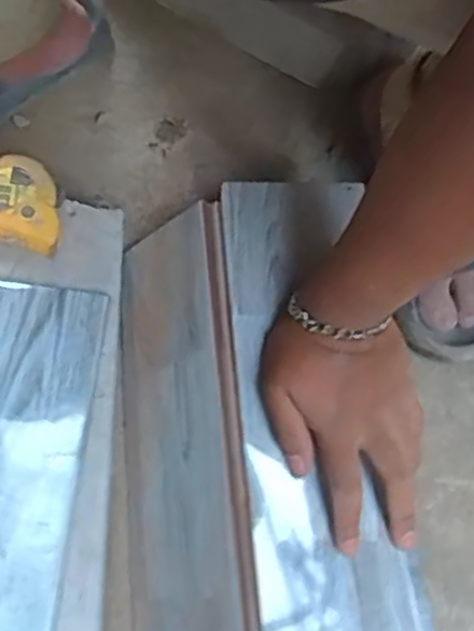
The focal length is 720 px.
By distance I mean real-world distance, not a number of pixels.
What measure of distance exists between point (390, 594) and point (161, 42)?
0.539 meters

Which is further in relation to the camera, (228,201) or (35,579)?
(228,201)

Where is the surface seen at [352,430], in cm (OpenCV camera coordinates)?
(7.7, 7.7, 49.6)

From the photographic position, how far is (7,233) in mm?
513

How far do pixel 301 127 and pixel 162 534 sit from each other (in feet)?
1.325

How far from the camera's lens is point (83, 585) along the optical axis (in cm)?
46.0

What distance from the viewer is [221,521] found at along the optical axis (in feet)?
1.540

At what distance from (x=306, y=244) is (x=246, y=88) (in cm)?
22.2

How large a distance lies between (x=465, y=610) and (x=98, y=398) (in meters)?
0.322

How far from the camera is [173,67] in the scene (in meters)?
0.699

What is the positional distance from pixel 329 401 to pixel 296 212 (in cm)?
16.7

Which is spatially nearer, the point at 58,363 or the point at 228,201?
the point at 58,363

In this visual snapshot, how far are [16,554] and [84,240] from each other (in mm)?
231

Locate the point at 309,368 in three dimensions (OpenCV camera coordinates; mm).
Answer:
(48, 36, 494)

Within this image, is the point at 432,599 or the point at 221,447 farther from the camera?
the point at 432,599

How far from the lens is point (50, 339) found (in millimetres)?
505

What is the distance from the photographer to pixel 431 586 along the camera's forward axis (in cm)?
56.7

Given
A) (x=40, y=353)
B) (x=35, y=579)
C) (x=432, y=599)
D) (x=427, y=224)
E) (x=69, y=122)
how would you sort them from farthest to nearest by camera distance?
1. (x=69, y=122)
2. (x=432, y=599)
3. (x=40, y=353)
4. (x=35, y=579)
5. (x=427, y=224)

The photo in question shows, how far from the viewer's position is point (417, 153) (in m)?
0.377

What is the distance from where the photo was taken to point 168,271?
566mm

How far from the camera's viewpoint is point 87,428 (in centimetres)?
49.3

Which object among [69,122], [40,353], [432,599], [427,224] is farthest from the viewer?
[69,122]

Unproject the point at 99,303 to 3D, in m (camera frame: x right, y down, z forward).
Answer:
(-0.103, -0.009, 0.524)
